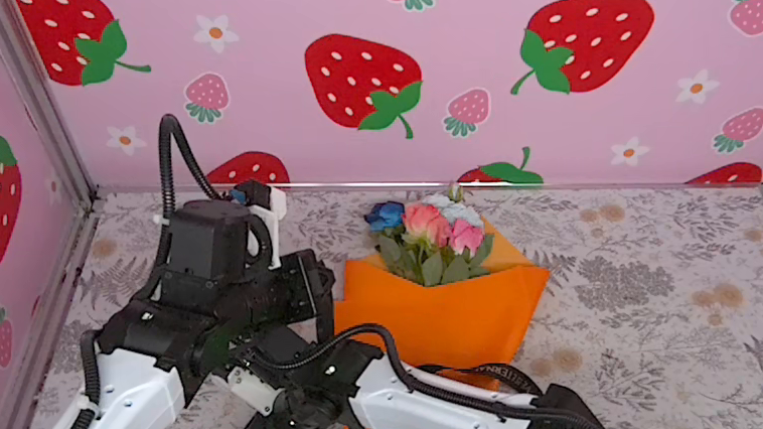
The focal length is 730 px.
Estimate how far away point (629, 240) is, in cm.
117.6
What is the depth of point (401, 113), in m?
1.178
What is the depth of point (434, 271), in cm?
108.3
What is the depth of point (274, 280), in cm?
70.1
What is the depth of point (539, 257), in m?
1.156
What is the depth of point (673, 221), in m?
1.209
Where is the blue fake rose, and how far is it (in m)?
(385, 216), 1.139 m
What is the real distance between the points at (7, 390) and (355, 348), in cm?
60.3
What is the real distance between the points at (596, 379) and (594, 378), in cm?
0.3
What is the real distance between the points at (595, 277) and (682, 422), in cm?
25.8
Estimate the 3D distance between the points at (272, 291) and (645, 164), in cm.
80.7
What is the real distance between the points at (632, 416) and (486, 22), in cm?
58.4
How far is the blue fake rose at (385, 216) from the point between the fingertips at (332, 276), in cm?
34.6
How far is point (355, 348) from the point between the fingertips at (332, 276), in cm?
10.0
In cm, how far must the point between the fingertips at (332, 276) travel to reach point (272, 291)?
12.6
